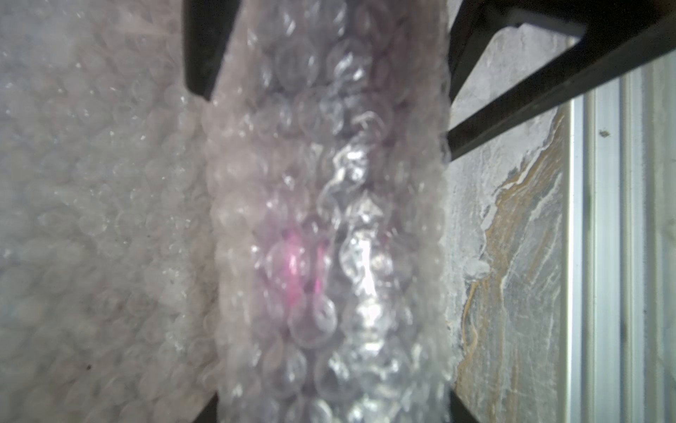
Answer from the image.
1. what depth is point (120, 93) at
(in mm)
It's 93 millimetres away.
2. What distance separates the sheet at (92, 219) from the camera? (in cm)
It's roughly 8.9 centimetres from the lens.
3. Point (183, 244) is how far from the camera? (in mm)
95 millimetres from the camera.
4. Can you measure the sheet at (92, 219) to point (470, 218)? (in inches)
The distance is about 6.5 inches.
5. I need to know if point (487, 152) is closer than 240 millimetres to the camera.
Yes
